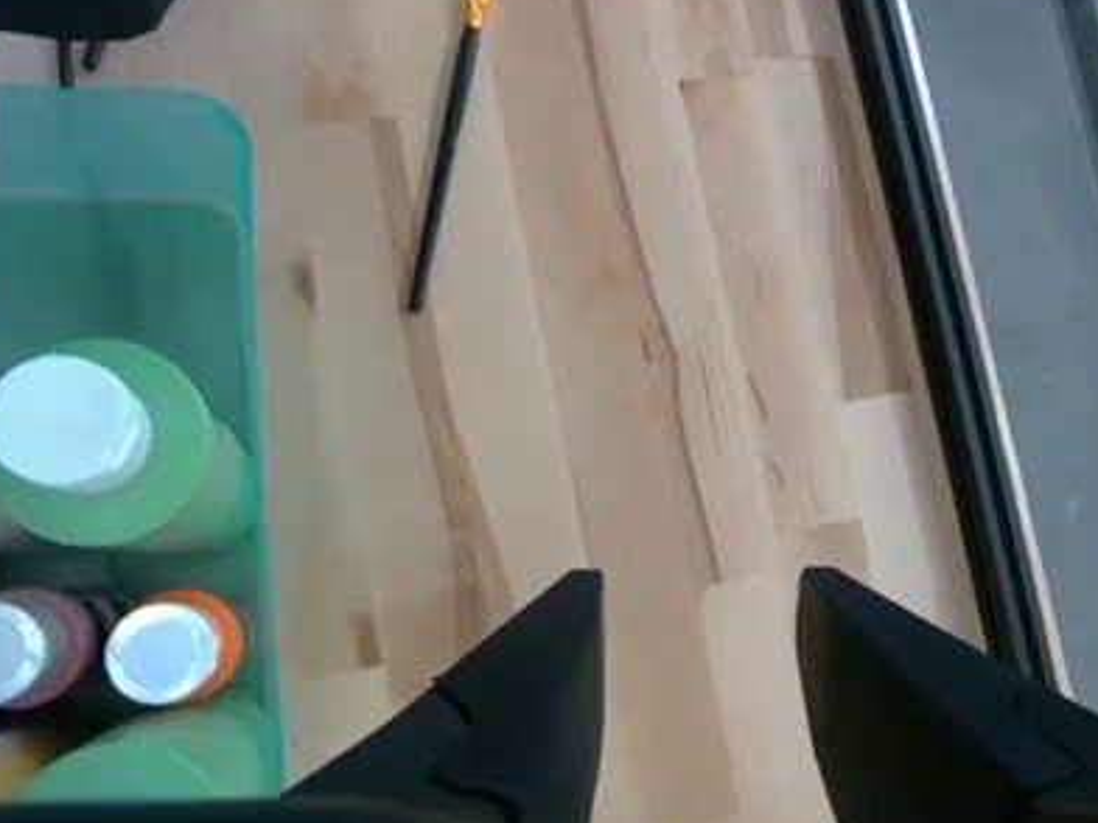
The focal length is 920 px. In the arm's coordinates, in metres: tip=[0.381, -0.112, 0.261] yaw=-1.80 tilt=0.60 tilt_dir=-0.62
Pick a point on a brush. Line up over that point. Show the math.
Brush: at (443, 158)
Going straight down, the gripper lands at: (488, 627)
Gap right in the picture ≈ -0.027 m
Gap up in the picture ≈ 0.194 m
Picture right, in the arm's axes = (cos(yaw), sin(yaw)) = (cos(-1.80), sin(-1.80)) = (-0.227, -0.974)
Picture up, in the arm's axes = (-sin(yaw), cos(yaw)) = (0.974, -0.227)
Move = gap right × picture right + gap up × picture up = -0.027 × (-0.227, -0.974) + 0.194 × (0.974, -0.227) = (0.195, -0.018) m
Target = tip + move = (0.381, -0.112) + (0.195, -0.018) = (0.576, -0.130) m
Distance to move = √(0.195² + (-0.018)²) = 0.196 m
Already lined up (within 0.02 m)? 0.196 ≥ 0.02, so no
